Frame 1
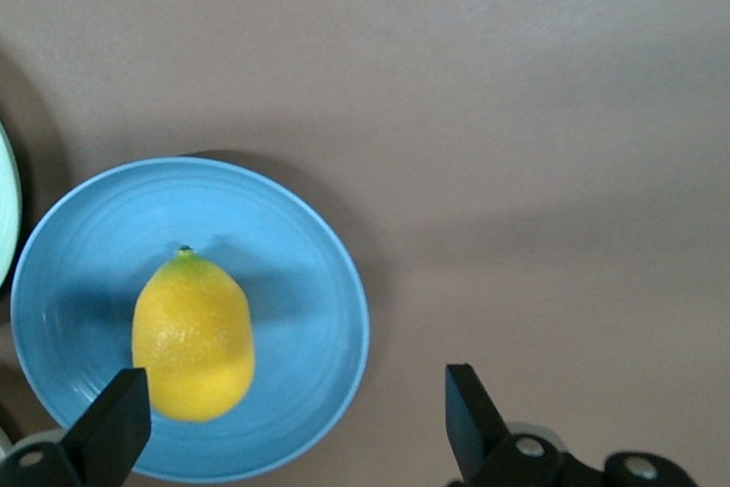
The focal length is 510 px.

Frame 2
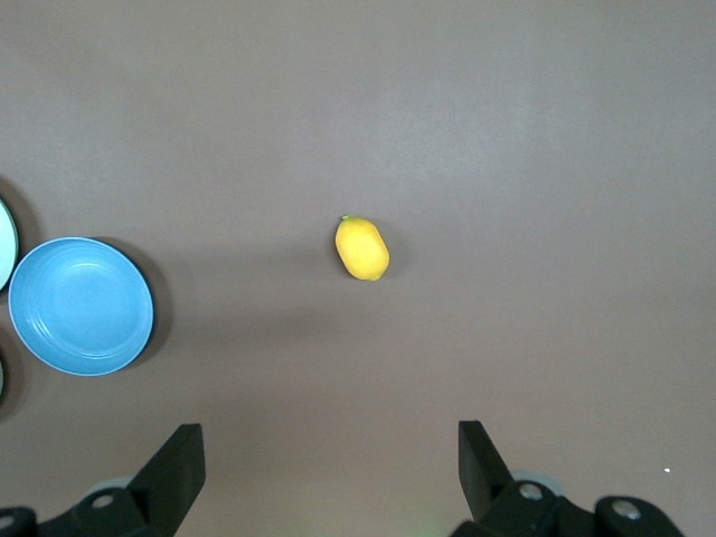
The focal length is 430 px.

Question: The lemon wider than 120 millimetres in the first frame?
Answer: no

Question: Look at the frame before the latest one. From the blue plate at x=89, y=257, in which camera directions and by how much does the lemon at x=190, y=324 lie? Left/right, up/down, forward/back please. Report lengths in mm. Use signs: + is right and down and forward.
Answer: (67, 26, -39)

